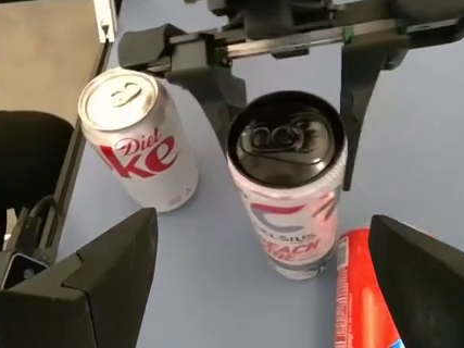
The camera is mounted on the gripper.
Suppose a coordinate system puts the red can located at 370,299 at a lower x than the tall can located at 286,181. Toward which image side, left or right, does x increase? Left.
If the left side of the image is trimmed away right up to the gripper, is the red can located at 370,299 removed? No.
